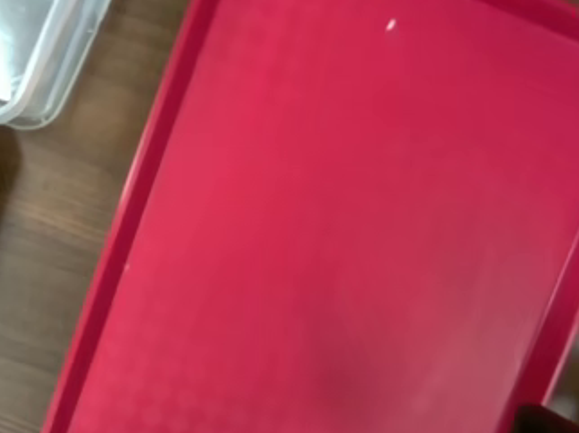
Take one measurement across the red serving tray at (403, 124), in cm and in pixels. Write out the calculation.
Actual size ~ 29.7 cm
Edges: (128, 187), (564, 350)
Size in pixels = sqrt((564 - 128)**2 + (350 - 187)**2) = 465 px
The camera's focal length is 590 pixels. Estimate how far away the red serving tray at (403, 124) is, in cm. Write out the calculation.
Depth = focal length * actual size / size in pixels = 590 * 29.7 / 465 = 37.7 cm
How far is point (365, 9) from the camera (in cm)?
35.7
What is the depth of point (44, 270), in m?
0.363
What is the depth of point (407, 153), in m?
0.367
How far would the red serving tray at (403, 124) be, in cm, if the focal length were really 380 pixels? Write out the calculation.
Depth = focal length * actual size / size in pixels = 380 * 29.7 / 465 = 24.3 cm
